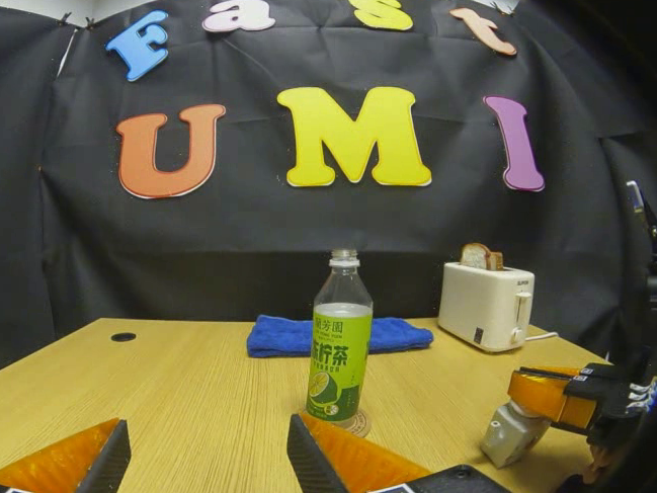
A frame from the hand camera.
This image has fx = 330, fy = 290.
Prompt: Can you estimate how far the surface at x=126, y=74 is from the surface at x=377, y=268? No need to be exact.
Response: about 95 centimeters

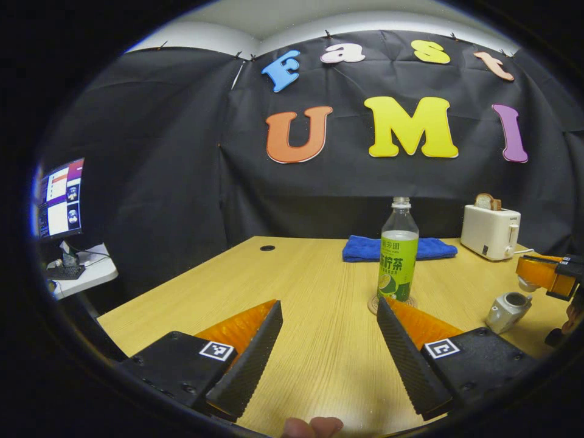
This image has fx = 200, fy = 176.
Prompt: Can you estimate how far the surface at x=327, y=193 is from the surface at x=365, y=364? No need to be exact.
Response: about 62 centimeters

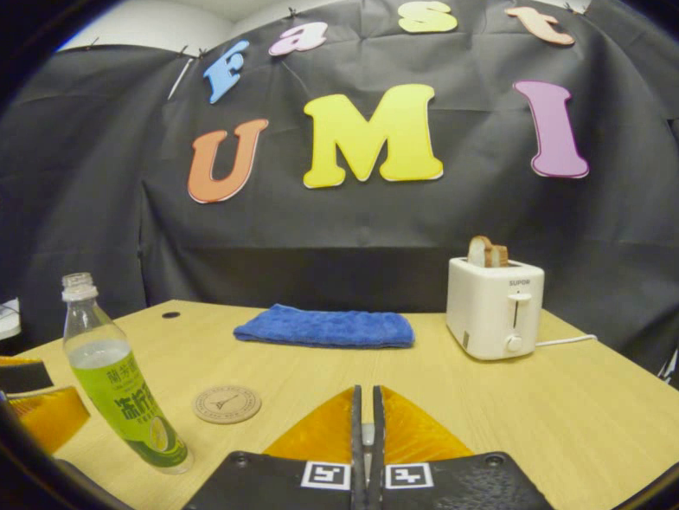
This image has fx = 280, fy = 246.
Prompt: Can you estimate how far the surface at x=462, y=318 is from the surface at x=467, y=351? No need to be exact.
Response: about 7 centimeters

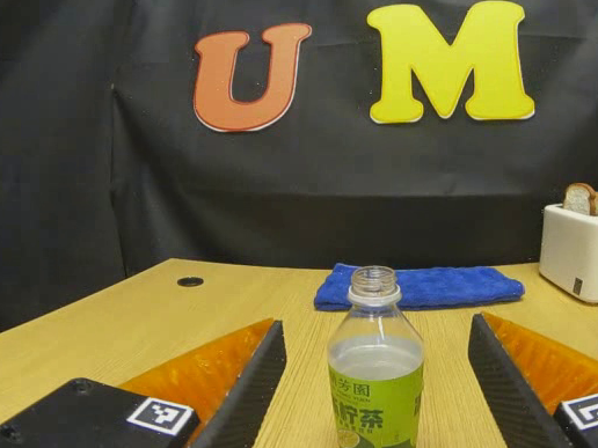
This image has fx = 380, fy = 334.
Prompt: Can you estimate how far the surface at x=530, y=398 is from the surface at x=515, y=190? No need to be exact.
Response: about 69 centimeters

